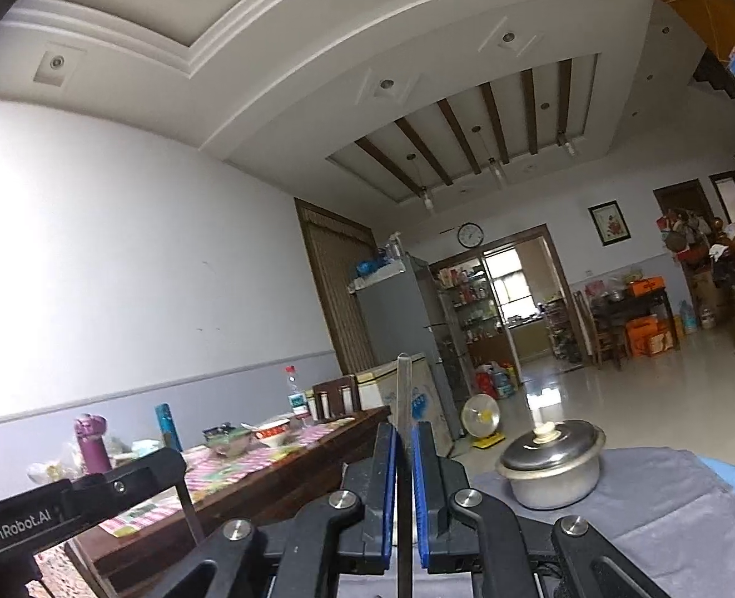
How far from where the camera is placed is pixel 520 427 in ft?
8.505

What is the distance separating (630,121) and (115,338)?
18.211ft

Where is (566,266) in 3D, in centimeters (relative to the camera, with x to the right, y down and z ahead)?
(263.2, -50.7, 402.3)

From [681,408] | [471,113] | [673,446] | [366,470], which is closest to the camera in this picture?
[366,470]

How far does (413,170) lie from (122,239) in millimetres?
3000

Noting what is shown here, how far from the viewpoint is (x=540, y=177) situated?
13.674 feet

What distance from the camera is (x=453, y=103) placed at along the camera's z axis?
2547 mm

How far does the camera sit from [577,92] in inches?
95.67

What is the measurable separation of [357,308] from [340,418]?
2281mm

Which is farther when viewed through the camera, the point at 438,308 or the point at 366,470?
the point at 438,308

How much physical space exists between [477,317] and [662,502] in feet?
14.779

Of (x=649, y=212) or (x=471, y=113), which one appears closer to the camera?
(x=471, y=113)

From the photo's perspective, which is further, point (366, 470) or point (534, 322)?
point (534, 322)

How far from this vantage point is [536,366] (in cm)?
459.9

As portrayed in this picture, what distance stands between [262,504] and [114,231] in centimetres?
156.3

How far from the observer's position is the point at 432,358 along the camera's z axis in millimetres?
2991

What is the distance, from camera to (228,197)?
7.462 ft

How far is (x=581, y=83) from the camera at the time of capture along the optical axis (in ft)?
7.526

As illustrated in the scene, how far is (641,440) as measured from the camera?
1393mm

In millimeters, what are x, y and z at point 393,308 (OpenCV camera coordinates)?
(241, 91, 3189)

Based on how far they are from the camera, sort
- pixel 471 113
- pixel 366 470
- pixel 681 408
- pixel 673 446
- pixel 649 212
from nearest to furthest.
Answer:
pixel 366 470 < pixel 673 446 < pixel 681 408 < pixel 471 113 < pixel 649 212

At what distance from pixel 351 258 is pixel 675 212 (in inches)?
176.88

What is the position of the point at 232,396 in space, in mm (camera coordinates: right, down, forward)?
(-760, 519, 1745)
